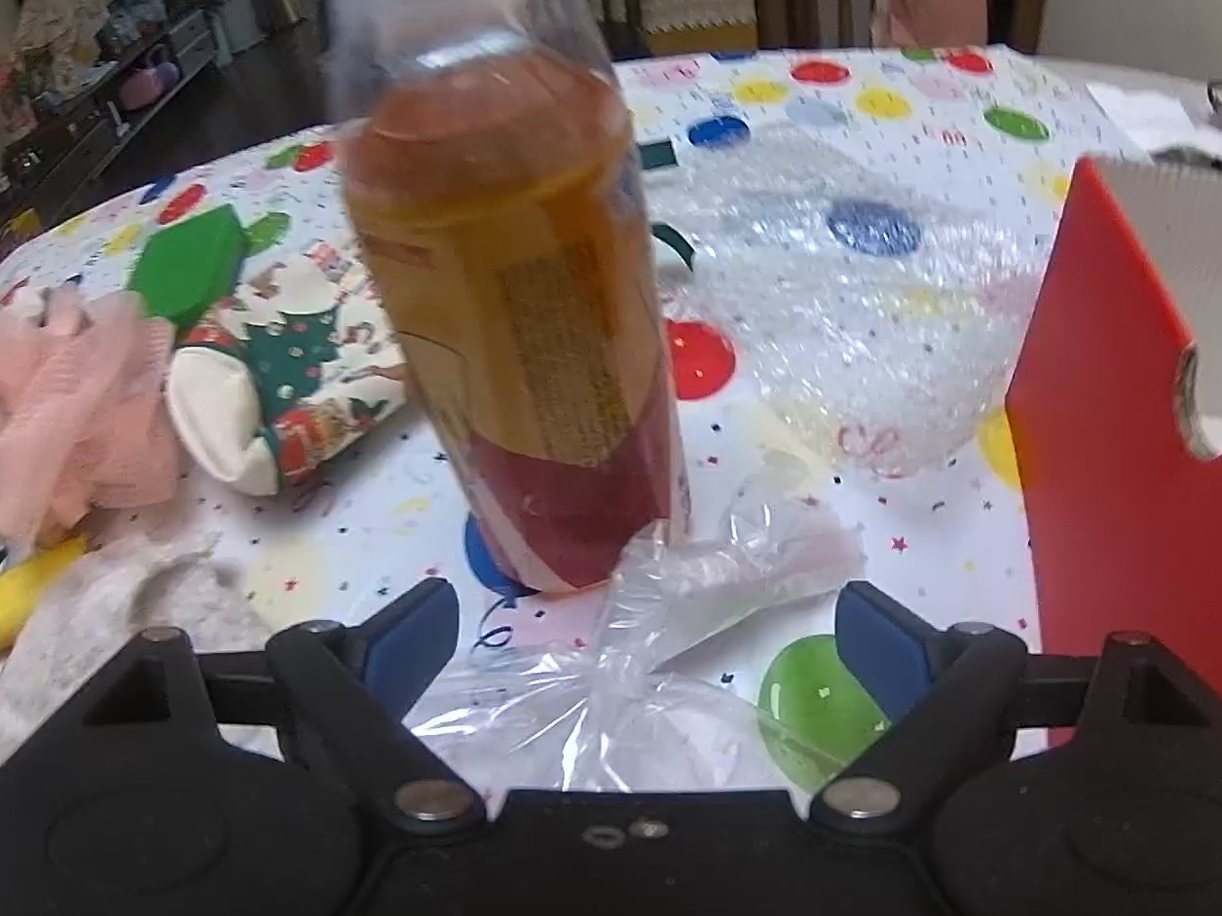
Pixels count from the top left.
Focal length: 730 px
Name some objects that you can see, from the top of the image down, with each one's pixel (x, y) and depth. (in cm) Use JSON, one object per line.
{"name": "green sponge", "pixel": [187, 266], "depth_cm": 33.4}
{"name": "clear bubble wrap", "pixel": [880, 318], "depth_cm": 28.4}
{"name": "christmas stocking", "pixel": [282, 373], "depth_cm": 29.0}
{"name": "clear plastic bag", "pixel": [605, 715], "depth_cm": 19.0}

